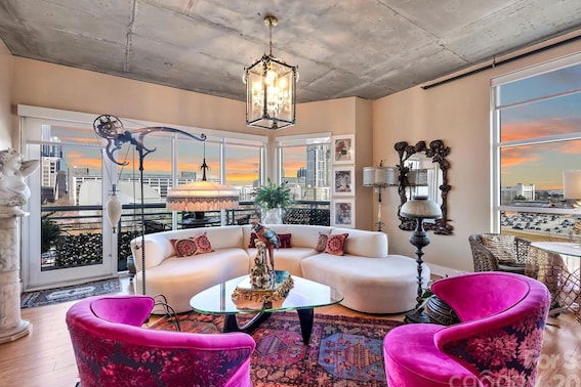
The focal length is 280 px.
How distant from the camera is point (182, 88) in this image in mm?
4936

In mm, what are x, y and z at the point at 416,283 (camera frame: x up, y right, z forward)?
(-961, 1359, 2962)

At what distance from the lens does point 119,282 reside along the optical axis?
4.25m

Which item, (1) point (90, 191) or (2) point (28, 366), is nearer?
(2) point (28, 366)

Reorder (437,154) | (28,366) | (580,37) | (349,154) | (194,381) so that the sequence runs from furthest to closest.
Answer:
(349,154), (437,154), (580,37), (28,366), (194,381)

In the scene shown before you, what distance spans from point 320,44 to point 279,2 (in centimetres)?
90

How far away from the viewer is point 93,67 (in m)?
4.15

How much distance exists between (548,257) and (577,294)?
40cm

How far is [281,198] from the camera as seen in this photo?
5185mm

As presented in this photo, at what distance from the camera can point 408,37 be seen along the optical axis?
322 centimetres

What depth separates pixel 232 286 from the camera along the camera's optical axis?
2.59 m

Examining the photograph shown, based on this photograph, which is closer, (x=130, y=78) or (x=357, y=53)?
(x=357, y=53)

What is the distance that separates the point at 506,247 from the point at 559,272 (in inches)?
21.3

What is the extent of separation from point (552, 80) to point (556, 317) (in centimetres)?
274

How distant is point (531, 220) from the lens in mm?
3475

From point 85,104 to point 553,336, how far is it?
20.4 ft

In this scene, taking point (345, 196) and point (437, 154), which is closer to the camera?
point (437, 154)

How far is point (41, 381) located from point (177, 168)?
3476 mm

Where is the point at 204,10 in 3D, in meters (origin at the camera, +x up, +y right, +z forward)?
(1.79, -0.84, 2.78)

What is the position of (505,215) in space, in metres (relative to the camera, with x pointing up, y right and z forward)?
(-0.30, 2.94, 3.71)

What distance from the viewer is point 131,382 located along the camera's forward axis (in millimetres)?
1021

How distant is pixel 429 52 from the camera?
11.7 ft

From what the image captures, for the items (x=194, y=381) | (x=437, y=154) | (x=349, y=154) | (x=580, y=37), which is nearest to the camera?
(x=194, y=381)
